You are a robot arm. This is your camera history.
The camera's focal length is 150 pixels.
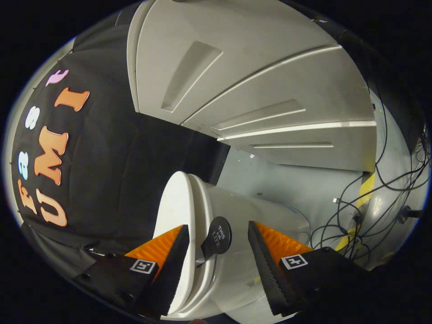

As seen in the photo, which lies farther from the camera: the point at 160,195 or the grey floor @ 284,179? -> The point at 160,195
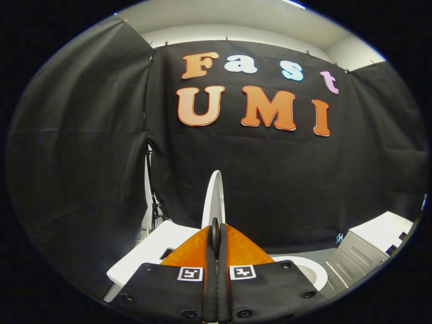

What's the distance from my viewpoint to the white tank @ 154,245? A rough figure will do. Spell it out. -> Thirty-five centimetres
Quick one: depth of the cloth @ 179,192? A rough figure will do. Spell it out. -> One hundred sixteen centimetres
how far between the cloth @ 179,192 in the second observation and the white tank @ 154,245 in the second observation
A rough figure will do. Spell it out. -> Eighty-two centimetres
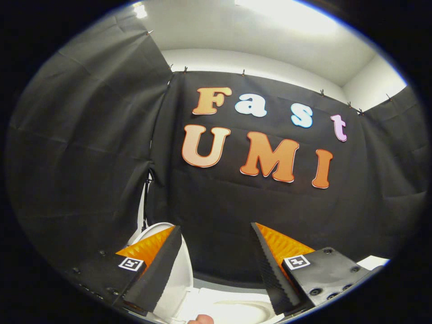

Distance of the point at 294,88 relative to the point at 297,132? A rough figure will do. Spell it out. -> Sixty centimetres
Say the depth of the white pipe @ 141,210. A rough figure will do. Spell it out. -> One hundred nine centimetres
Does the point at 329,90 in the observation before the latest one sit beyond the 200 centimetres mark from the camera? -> No
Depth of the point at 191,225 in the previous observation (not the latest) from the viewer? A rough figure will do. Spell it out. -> One hundred seventeen centimetres
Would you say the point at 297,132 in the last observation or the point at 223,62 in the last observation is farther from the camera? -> The point at 223,62 in the last observation
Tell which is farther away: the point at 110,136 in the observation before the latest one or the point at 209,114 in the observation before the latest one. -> The point at 209,114 in the observation before the latest one
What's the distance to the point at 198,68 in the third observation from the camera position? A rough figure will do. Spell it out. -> One hundred forty-two centimetres
